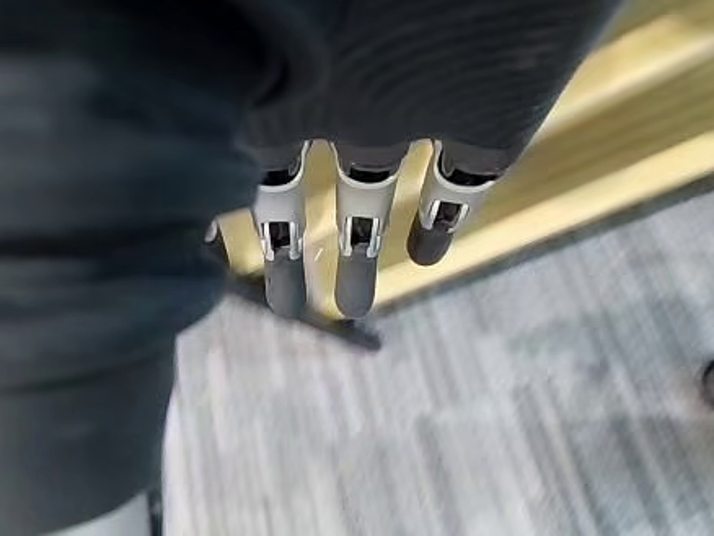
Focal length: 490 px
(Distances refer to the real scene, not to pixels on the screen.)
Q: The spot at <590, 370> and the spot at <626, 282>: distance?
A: 9.9 cm
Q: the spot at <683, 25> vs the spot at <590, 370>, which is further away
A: the spot at <590, 370>
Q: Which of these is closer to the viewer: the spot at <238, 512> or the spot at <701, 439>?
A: the spot at <701, 439>
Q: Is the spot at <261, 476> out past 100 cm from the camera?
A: no
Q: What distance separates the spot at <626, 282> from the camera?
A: 53.5 cm
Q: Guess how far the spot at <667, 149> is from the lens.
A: 45.0 cm
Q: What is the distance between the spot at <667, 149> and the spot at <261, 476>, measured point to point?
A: 59.6 cm
